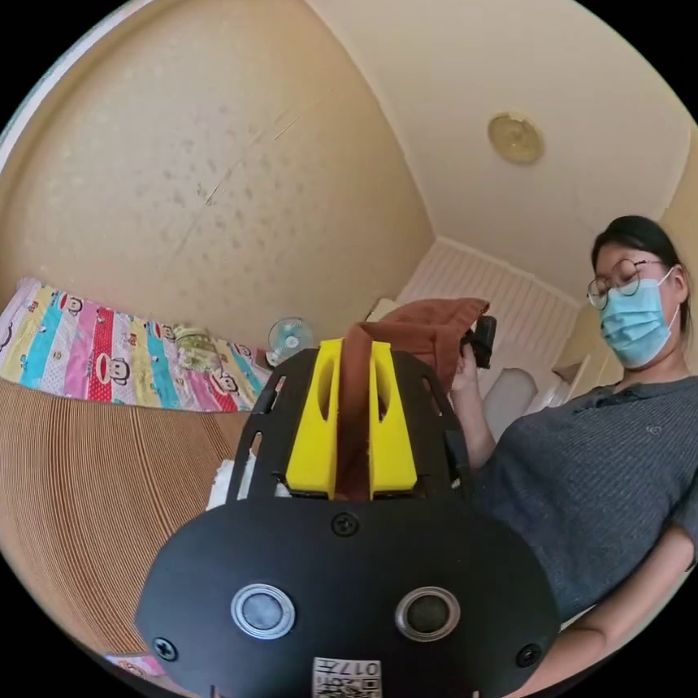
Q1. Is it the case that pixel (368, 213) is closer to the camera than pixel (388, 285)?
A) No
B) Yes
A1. B

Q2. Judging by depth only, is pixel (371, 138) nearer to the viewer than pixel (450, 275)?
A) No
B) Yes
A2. B

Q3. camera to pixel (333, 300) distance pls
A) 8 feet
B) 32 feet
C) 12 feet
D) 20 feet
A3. A

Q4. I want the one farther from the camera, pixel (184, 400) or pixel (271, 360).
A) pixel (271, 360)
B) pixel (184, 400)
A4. A

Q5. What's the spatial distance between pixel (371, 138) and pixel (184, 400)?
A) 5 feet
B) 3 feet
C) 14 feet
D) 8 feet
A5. D

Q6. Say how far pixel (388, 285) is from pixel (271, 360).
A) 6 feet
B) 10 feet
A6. A

